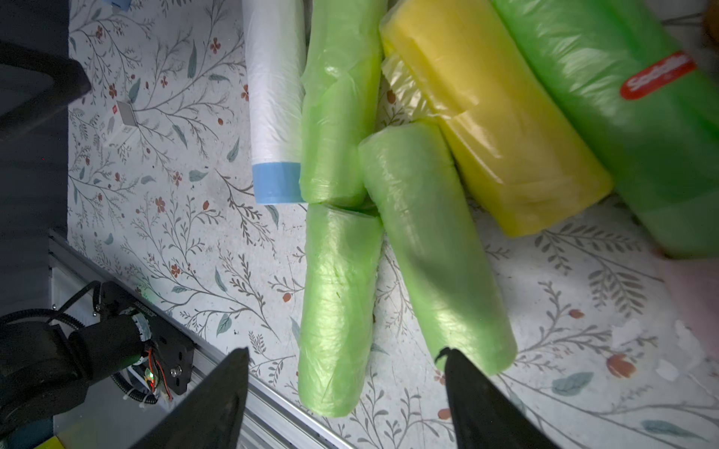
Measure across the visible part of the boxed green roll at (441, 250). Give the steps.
Real size ≈ 4.5 cm
Edges: (399, 266), (478, 237)
Size in the image = √((478 - 399)² + (266 - 237)²) = 84 px
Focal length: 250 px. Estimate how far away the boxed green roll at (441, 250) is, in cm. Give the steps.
Depth = focal length · real size / size in the image = 250 · 4.5 / 84 = 13.4 cm
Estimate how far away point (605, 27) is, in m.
0.10
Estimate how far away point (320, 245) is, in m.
0.16
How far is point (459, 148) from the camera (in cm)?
13.2
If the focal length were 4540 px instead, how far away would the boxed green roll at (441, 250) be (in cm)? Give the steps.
Depth = focal length · real size / size in the image = 4540 · 4.5 / 84 = 243.2 cm
